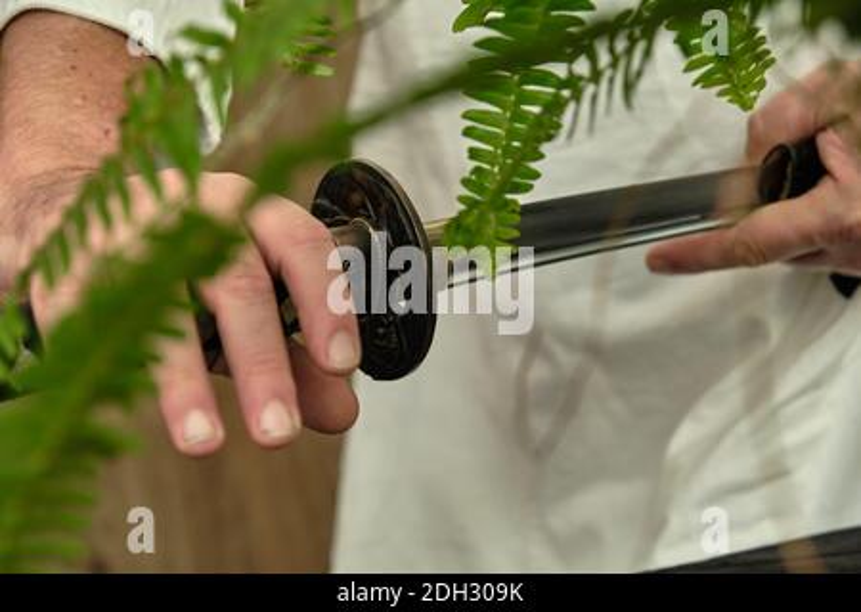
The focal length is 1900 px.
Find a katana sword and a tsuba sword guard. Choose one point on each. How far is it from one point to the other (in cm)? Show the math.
Katana sword: at (542, 230), depth ≈ 71.8 cm
Tsuba sword guard: at (397, 232), depth ≈ 65.6 cm
Difference in the image plane ≈ 5.4 cm
Depth difference = 71.8 − 65.6 = 6.2 cm
Straight-line distance = √(difference in the image plane² + depth difference²) = √(5.4² + 6.2²) = 8.2 cm
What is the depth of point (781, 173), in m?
0.825
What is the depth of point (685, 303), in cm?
106.2
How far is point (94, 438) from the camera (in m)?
0.403
